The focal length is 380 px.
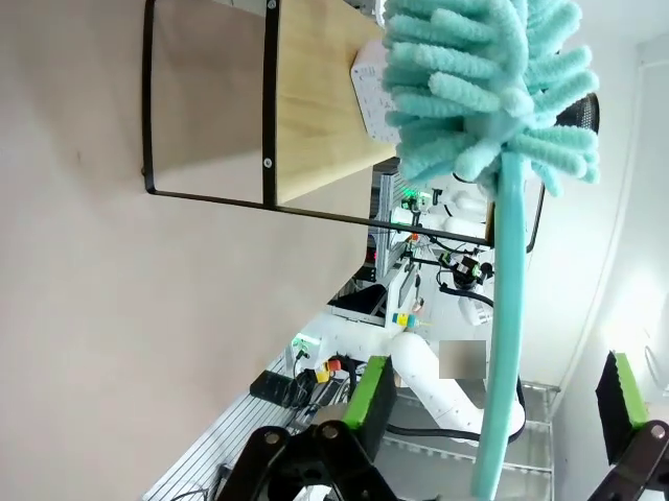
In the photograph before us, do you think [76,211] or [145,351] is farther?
[145,351]

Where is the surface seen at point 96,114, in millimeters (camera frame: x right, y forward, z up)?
(-233, 283, 148)

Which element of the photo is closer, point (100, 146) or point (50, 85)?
point (50, 85)

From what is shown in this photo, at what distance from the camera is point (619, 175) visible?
2709mm

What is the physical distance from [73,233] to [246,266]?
39.1cm

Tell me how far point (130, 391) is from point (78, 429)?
0.101 m

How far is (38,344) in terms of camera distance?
0.250 m

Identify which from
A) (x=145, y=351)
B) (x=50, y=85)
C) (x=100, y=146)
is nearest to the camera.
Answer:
(x=50, y=85)

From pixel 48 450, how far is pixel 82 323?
0.136m

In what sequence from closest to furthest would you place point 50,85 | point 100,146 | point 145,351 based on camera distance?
point 50,85 < point 100,146 < point 145,351

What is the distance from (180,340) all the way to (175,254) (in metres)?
0.134

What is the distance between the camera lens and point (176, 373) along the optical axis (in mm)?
512

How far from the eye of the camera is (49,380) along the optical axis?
26.4 centimetres

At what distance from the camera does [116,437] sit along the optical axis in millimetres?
372

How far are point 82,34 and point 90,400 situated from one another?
363 millimetres

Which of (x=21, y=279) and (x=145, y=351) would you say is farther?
(x=145, y=351)

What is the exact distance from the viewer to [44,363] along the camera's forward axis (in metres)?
0.258

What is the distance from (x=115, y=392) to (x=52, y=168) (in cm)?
26.4

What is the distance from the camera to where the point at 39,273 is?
0.816ft

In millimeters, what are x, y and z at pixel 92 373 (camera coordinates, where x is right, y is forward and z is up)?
(-266, 331, -110)

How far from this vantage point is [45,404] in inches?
10.09

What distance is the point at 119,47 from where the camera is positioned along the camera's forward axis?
281 mm

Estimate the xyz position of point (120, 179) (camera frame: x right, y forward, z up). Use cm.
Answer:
(-23.4, 34.4, 9.6)
